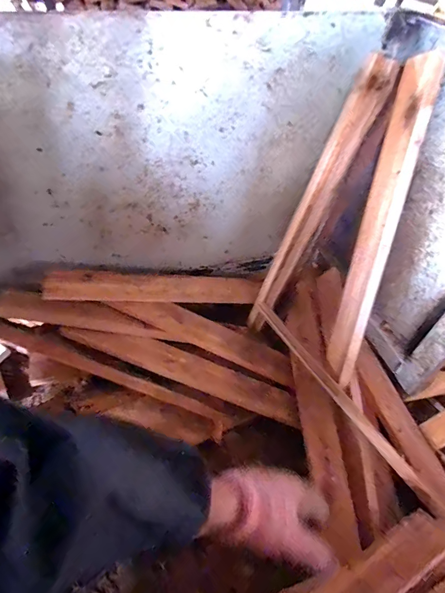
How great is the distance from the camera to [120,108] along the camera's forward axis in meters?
0.460

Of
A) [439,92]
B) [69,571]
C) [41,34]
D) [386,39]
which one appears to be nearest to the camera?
[69,571]

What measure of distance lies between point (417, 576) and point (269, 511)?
10.29 inches

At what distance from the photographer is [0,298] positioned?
0.565 m

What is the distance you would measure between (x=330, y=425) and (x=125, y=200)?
48.9cm

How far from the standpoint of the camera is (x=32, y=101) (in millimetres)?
429

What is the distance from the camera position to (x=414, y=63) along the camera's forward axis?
0.469m

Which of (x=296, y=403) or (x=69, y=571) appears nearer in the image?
(x=69, y=571)

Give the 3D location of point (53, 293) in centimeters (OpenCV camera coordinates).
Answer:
(-27.7, -0.4, 57.5)

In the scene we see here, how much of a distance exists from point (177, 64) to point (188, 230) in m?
0.259

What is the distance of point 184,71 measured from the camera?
447mm

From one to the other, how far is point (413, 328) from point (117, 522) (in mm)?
510

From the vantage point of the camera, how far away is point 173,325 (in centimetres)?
63.3

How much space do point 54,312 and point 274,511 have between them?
44.5 centimetres

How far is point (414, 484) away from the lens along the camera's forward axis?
523 mm

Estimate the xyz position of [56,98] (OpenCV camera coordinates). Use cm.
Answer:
(-20.3, -24.3, 43.1)

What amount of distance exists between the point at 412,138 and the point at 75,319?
22.54 inches

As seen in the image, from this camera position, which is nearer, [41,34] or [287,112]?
[41,34]

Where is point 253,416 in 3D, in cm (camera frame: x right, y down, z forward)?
(5.3, 20.7, 60.6)

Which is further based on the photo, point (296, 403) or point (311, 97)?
point (296, 403)

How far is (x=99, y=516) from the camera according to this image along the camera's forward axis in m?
0.257

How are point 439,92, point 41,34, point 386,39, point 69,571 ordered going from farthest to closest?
point 386,39
point 439,92
point 41,34
point 69,571

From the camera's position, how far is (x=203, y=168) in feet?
1.802
